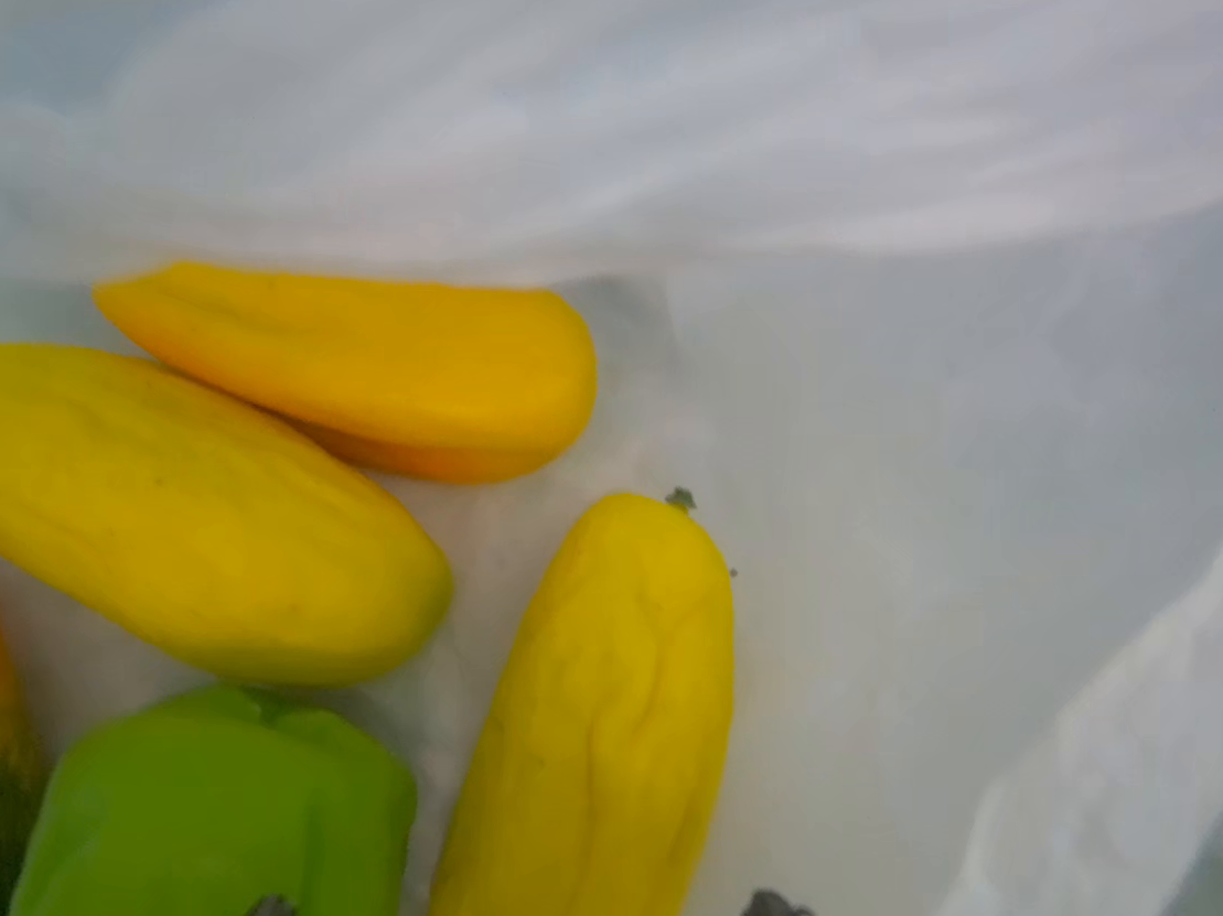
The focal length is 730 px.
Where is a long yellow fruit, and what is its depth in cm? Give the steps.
Pixel: (589, 820)
Edges: (464, 781), (698, 863)
Size in the image = sqrt((698 - 464)^2 + (863 - 781)^2) = 248 px
Actual size: about 4.7 cm
Depth = focal length * actual size / size in the image = 730 * 4.7 / 248 = 13.8 cm
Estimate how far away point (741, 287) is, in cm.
20.1
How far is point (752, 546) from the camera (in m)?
0.186
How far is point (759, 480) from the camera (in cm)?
18.9
